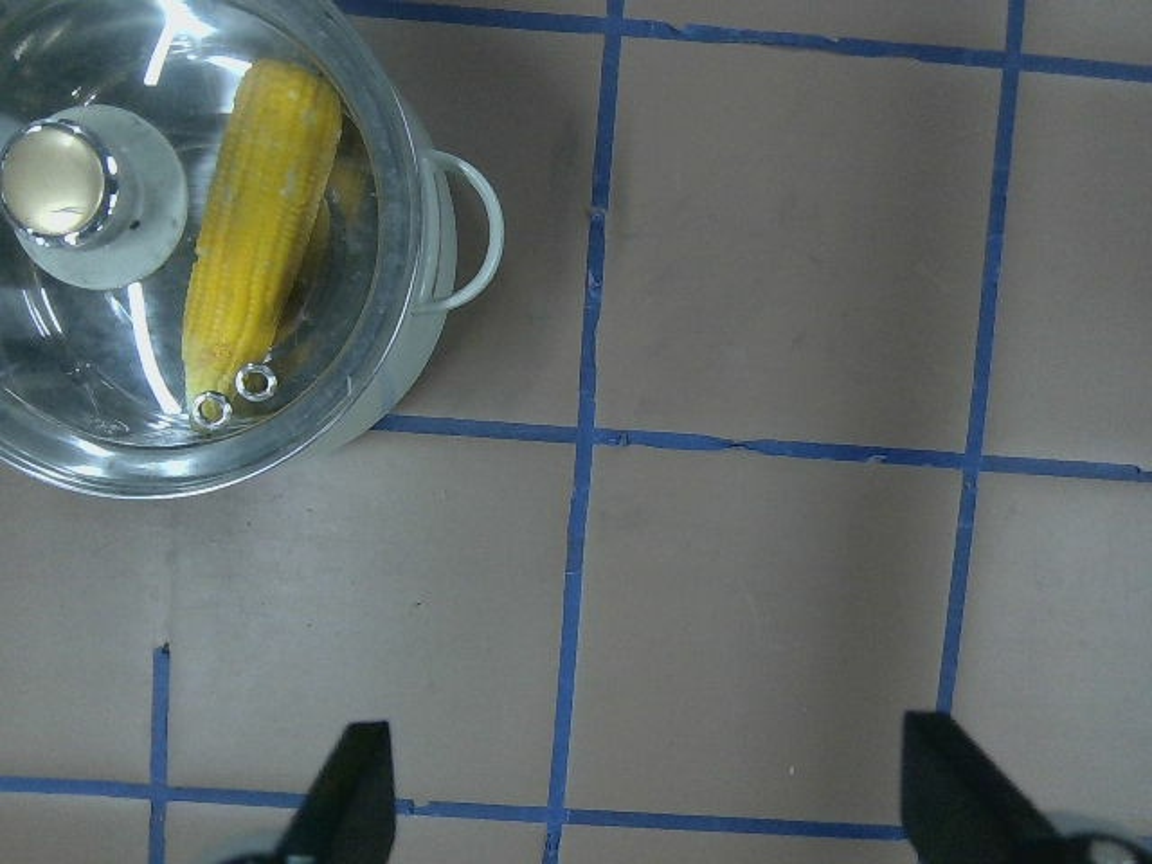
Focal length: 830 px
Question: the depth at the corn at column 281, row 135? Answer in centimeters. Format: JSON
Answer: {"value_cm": 39.2}

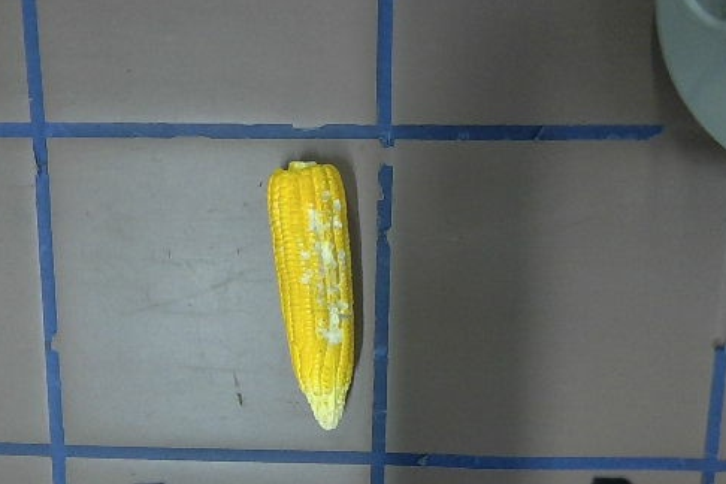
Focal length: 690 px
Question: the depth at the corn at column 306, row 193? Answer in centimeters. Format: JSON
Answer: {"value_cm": 44.8}

